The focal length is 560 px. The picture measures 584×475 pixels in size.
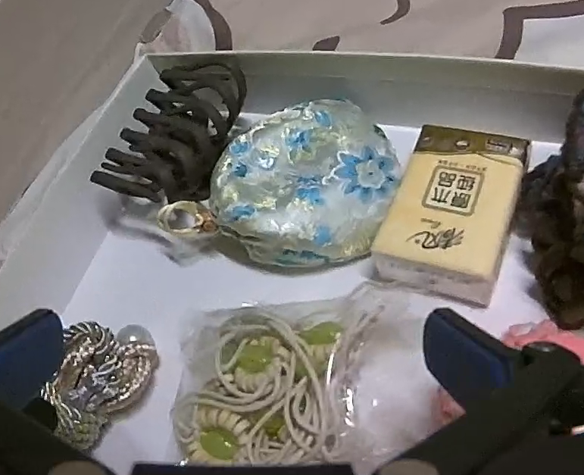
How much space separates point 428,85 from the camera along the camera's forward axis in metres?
0.265

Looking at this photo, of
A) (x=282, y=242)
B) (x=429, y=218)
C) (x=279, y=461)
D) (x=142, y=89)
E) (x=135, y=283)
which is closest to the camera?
(x=279, y=461)

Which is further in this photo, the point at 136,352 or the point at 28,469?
the point at 136,352

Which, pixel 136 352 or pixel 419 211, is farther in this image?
pixel 136 352

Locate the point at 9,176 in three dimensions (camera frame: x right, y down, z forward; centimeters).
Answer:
(-22.6, -4.6, 41.2)

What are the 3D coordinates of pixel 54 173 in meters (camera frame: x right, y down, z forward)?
(-0.158, -0.041, 0.351)

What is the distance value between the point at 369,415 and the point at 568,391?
15.5cm

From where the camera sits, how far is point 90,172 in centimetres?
31.5

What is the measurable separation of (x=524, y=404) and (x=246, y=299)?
210 mm

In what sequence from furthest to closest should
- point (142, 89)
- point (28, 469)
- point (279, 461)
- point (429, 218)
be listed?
point (142, 89) > point (429, 218) > point (279, 461) > point (28, 469)

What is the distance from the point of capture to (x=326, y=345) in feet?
0.706

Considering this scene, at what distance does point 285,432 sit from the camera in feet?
0.660

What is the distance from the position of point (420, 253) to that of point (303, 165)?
75mm

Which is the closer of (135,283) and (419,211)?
(419,211)

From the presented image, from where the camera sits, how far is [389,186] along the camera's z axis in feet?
0.860

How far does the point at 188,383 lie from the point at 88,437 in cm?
5.9

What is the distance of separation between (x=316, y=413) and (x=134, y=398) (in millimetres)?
98

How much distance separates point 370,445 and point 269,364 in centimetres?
5.4

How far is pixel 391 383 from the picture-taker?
0.231m

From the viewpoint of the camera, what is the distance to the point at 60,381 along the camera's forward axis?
0.239 m

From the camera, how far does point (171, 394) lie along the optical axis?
0.263m

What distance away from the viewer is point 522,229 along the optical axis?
24.3 centimetres

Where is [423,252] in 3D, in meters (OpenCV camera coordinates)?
(0.054, 0.007, 0.228)
